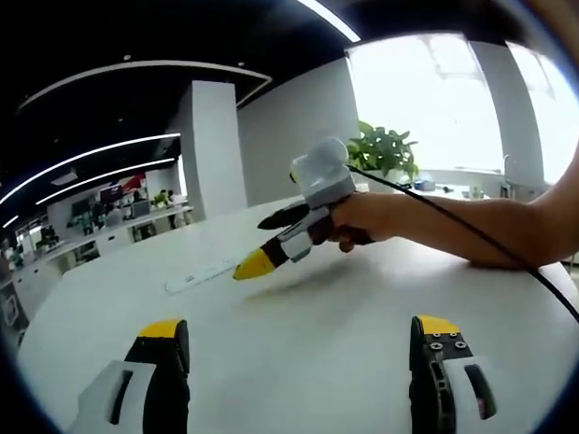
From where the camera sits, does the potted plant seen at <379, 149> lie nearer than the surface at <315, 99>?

yes

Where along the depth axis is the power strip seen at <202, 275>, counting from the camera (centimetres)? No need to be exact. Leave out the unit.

30

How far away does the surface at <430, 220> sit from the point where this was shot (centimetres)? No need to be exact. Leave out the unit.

20

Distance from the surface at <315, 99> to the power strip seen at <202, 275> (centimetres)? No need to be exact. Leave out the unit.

275

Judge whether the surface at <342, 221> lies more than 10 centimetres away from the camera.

yes

